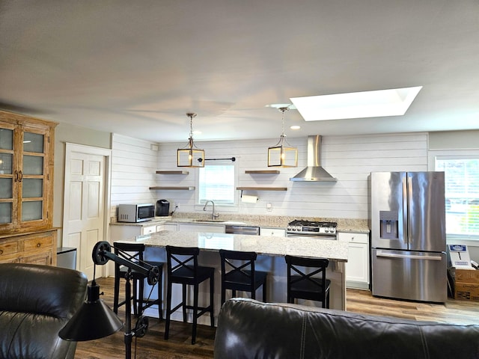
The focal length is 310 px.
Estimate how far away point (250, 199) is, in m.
6.125
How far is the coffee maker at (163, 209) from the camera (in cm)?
643.4
